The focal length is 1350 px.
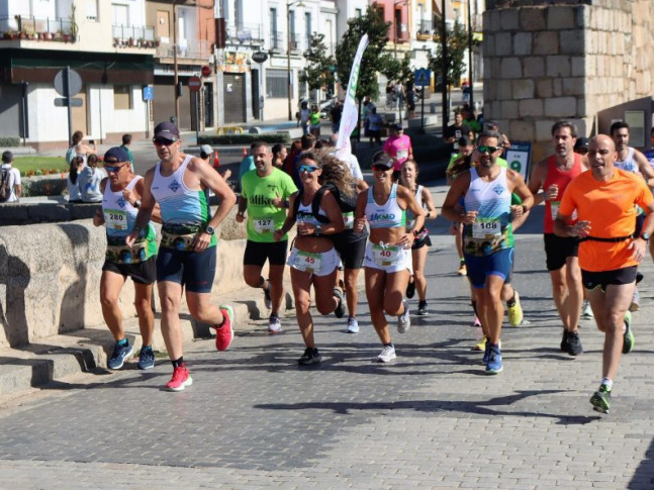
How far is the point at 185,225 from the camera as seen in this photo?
945 cm

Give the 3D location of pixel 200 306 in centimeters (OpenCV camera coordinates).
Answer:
(-91, 44, 971)

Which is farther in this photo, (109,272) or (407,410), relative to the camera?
(109,272)

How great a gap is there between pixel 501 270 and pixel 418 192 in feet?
8.68

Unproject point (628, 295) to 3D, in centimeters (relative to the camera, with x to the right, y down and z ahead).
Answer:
(183, 31, 826)

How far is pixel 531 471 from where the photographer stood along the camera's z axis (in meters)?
6.93

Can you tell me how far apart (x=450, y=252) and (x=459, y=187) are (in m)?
8.08

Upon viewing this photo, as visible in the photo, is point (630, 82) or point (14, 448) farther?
point (630, 82)

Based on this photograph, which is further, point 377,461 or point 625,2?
point 625,2

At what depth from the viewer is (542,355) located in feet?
33.8

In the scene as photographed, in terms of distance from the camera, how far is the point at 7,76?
49.6 m

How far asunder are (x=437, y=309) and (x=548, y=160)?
2.59 metres

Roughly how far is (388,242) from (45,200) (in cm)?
1691

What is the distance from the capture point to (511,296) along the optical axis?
10.9 meters

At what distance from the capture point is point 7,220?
20.1 meters

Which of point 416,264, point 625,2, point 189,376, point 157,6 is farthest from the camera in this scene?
point 157,6

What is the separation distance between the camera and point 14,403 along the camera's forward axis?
914 cm

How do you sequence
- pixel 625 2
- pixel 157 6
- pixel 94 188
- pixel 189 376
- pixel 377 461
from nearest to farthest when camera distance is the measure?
1. pixel 377 461
2. pixel 189 376
3. pixel 94 188
4. pixel 625 2
5. pixel 157 6

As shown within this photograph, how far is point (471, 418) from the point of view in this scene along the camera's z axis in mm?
8195

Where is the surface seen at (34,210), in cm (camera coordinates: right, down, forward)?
(-434, -51, 2000)

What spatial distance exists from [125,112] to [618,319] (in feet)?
164

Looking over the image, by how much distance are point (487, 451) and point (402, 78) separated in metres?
51.5

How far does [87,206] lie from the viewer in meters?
19.4
